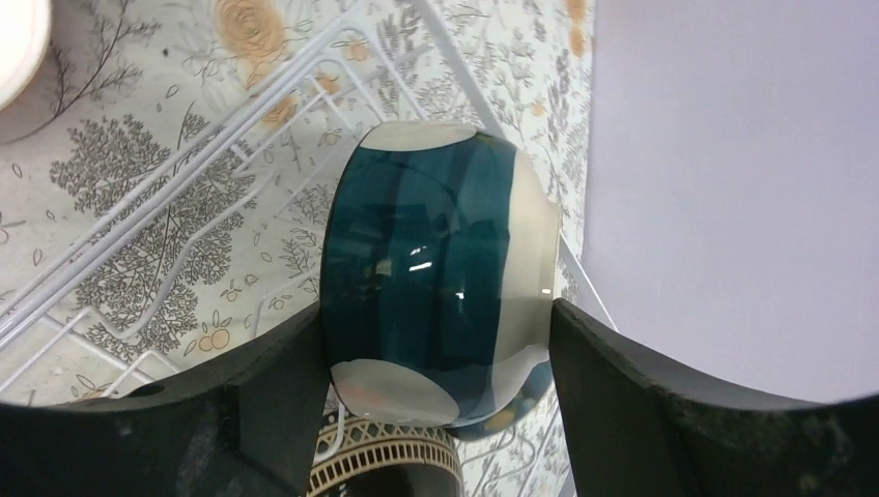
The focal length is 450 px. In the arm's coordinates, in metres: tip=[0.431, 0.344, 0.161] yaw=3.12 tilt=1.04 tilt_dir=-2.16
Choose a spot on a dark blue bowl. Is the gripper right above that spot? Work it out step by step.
Dark blue bowl: pixel (430, 274)
Where the gripper would land: (441, 308)
Error right in the picture ≈ -0.021 m
Error up in the picture ≈ 0.015 m
Picture right, in the arm's axes = (cos(yaw), sin(yaw)) = (cos(3.12), sin(3.12)) = (-1.000, 0.022)
Picture up, in the arm's axes = (-sin(yaw), cos(yaw)) = (-0.022, -1.000)
Move = error right · picture right + error up · picture up = -0.021 · (-1.000, 0.022) + 0.015 · (-0.022, -1.000) = (0.021, -0.015) m
Target = tip + move = (0.431, 0.344) + (0.021, -0.015) = (0.452, 0.329) m
Length of the move = √(0.021² + (-0.015)²) = 0.026 m
Lined up (within 0.02 m)? 0.026 ≥ 0.02, so no
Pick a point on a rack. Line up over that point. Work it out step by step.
Rack: pixel (187, 197)
Where the gripper would land: (441, 308)
Error right in the picture ≈ -0.039 m
Error up in the picture ≈ 0.043 m
Picture right, in the arm's axes = (cos(yaw), sin(yaw)) = (cos(3.12), sin(3.12)) = (-1.000, 0.022)
Picture up, in the arm's axes = (-sin(yaw), cos(yaw)) = (-0.022, -1.000)
Move = error right · picture right + error up · picture up = -0.039 · (-1.000, 0.022) + 0.043 · (-0.022, -1.000) = (0.038, -0.044) m
Target = tip + move = (0.431, 0.344) + (0.038, -0.044) = (0.469, 0.300) m
Length of the move = √(0.038² + (-0.044)²) = 0.058 m
Lined up to begin with (within 0.02 m)? 0.058 ≥ 0.02, so no
